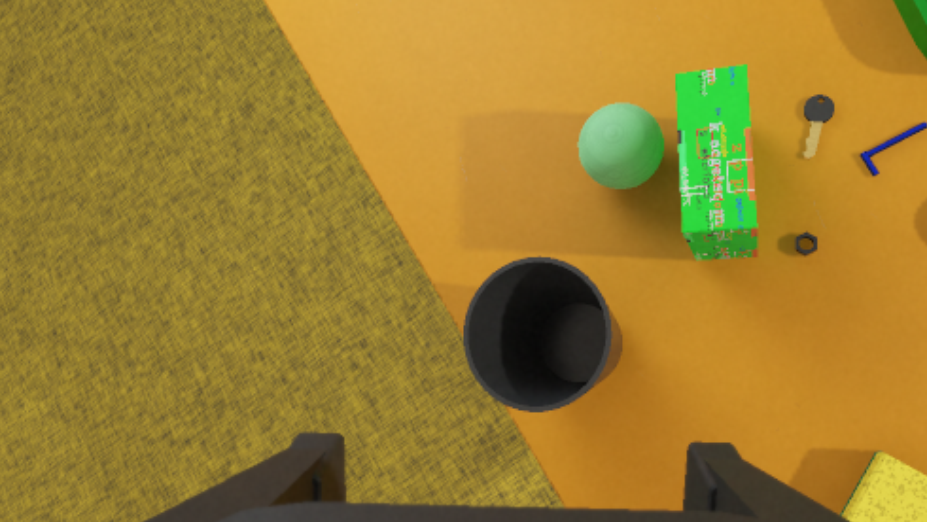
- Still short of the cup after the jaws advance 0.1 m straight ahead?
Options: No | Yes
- Yes
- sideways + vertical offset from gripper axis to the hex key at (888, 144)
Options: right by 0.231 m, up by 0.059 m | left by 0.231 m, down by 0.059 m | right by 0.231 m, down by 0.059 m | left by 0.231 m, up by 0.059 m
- right by 0.231 m, up by 0.059 m
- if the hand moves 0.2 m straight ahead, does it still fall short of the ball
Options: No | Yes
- Yes
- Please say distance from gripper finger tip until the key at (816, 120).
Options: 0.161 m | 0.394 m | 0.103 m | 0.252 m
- 0.394 m
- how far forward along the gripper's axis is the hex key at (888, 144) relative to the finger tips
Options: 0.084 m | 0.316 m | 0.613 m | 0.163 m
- 0.316 m
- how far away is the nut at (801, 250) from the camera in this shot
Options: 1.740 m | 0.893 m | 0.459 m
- 0.459 m
